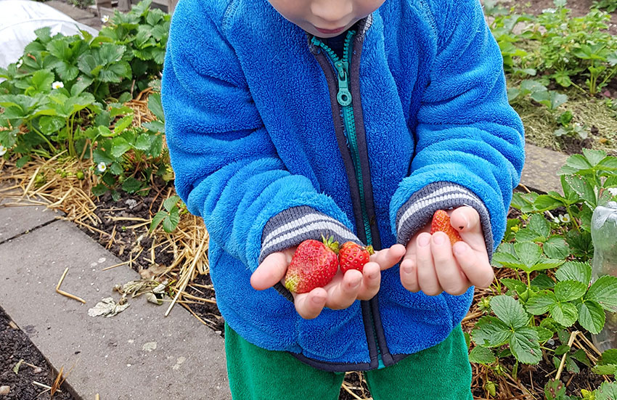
Operator: The grey and white striped cuff near x=301, y=229 is how far from the jacket zipper near x=351, y=138?
1) 6.6 cm
2) 11.6 cm
Robot: 2
Operator: What's the distance to the jacket zipper from the camera position?
1) 115.3 cm
2) 78.6 cm
Robot: 2
